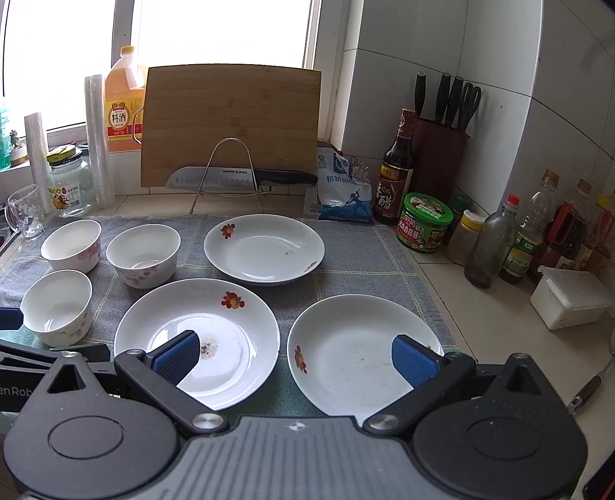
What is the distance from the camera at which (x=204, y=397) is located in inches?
9.81

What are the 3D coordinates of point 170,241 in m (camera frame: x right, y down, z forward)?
(-0.199, -0.013, 0.403)

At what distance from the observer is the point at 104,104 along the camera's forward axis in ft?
1.458

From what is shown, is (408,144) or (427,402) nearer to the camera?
(427,402)

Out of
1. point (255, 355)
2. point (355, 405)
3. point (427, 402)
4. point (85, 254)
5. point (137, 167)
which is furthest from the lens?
point (137, 167)

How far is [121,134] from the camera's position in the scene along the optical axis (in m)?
0.531

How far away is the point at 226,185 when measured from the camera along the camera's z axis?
1.816ft

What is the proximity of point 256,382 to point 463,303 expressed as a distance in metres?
0.352

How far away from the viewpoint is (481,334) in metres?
0.377

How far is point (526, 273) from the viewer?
53.7cm

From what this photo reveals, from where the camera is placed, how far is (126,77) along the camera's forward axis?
18.69 inches

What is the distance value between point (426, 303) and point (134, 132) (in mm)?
661

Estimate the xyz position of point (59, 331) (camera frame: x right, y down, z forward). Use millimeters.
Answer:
(-267, 84, 229)

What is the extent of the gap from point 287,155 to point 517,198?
1.418 ft

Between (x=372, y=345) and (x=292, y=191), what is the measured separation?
436 mm

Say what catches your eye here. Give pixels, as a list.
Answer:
- stained plate (199, 328)

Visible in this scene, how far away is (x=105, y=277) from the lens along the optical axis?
0.371 metres
